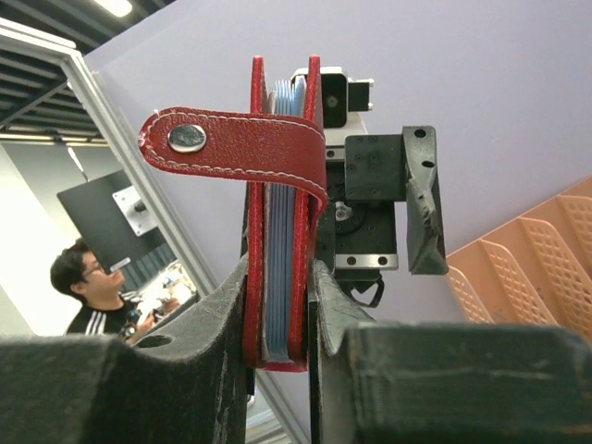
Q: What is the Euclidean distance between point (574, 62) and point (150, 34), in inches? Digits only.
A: 29.0
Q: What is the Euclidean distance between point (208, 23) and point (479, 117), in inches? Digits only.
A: 19.8
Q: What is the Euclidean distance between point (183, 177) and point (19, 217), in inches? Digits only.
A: 122.9
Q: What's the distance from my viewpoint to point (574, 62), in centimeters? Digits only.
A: 66.4
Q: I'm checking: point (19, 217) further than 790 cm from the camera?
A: nope
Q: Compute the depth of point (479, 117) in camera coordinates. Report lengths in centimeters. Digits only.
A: 69.6
